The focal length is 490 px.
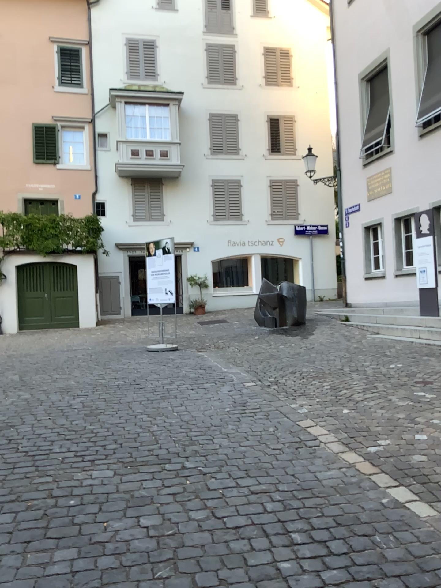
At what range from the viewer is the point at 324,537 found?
2566 millimetres

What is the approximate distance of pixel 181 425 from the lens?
181 inches

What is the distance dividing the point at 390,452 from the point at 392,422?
0.67 metres

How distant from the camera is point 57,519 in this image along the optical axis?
282 centimetres

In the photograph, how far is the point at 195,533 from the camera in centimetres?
262

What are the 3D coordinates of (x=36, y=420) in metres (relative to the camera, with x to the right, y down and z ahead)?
(-1.85, 1.35, 4.94)

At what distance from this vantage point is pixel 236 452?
3826mm

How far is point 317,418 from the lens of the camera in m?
4.60

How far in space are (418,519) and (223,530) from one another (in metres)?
1.10

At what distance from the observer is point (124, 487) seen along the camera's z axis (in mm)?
3221

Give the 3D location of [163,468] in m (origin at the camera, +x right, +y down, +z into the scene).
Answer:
(-0.41, 1.31, 3.52)

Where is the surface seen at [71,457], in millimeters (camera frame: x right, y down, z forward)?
(-1154, 1319, 3791)

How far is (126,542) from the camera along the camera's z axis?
254 cm

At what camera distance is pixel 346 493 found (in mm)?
3062
